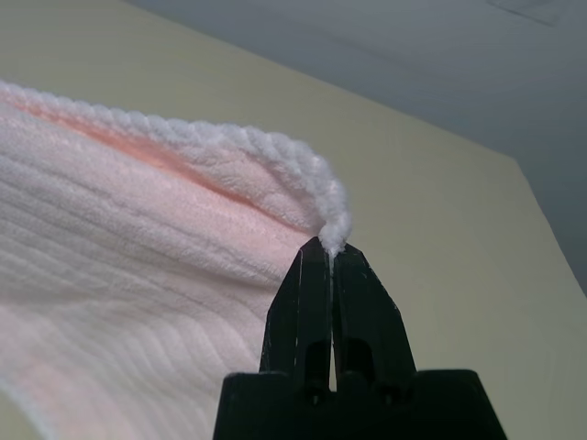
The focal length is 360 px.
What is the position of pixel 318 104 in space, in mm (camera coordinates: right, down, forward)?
(61, -260, 829)

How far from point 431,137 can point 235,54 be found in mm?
545

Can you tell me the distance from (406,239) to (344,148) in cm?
25.0

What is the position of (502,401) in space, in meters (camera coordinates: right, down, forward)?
(0.197, 0.173, 0.339)

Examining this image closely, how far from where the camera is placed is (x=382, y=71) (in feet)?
3.932

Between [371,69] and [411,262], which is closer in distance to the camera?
[411,262]

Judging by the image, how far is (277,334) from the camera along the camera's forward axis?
3.27 inches

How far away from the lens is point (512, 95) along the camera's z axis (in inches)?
44.84

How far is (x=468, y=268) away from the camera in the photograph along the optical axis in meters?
0.498

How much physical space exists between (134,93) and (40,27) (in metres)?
0.304

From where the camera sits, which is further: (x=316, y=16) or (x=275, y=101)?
(x=316, y=16)

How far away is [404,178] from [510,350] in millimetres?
345

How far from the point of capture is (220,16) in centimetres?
124.5

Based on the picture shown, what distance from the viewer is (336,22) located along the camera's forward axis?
3.822ft

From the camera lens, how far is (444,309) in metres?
0.415

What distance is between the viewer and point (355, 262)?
0.355 feet

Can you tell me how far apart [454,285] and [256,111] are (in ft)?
1.528

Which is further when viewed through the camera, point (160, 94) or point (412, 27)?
point (412, 27)

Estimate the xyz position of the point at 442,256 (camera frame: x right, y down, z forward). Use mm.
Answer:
(208, 52, 501)

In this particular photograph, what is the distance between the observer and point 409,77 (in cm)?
118.5

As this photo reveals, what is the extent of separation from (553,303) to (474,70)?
882mm

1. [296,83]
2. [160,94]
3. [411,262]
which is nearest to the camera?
[411,262]

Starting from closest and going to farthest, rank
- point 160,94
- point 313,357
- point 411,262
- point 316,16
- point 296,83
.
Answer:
point 313,357
point 411,262
point 160,94
point 296,83
point 316,16
